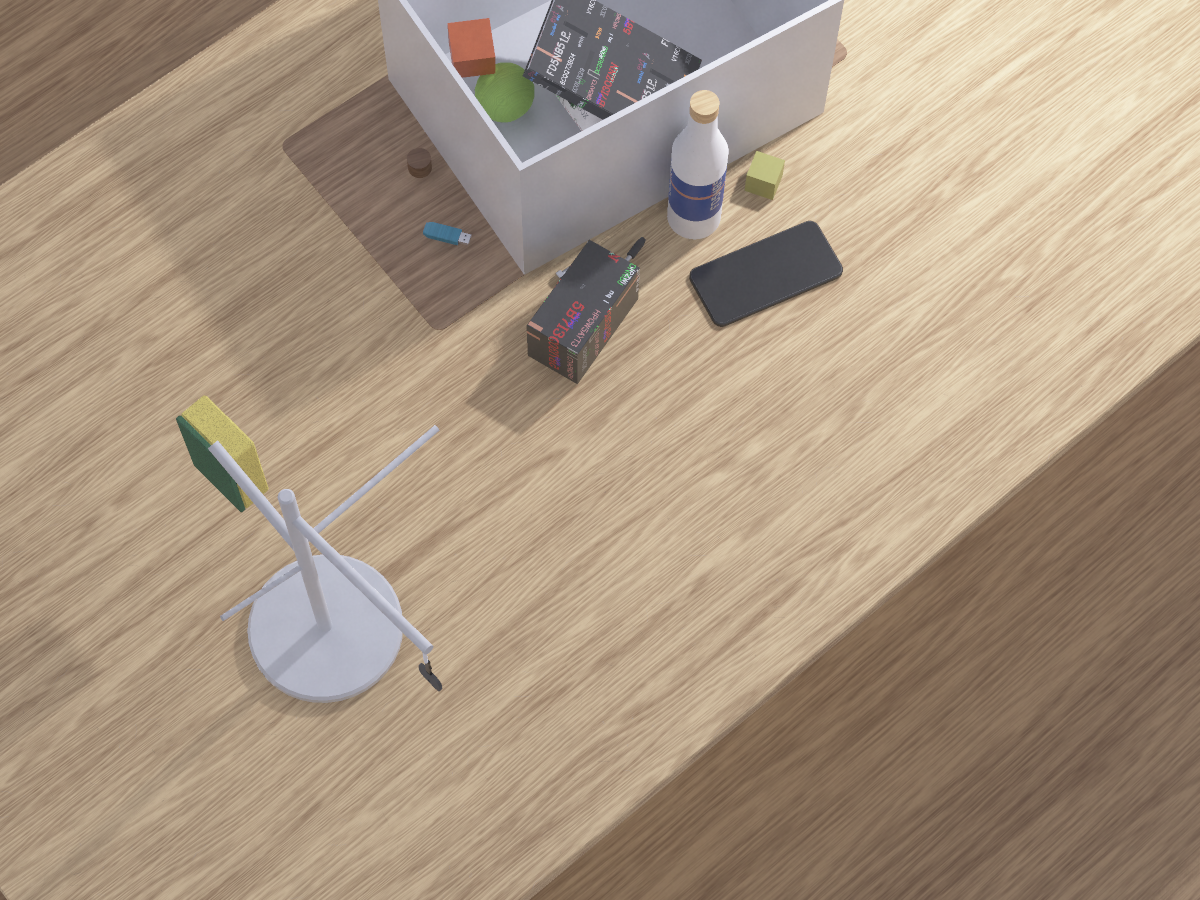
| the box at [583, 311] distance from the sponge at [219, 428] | 0.44 meters |
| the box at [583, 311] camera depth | 2.38 meters |
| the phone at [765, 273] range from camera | 2.48 meters |
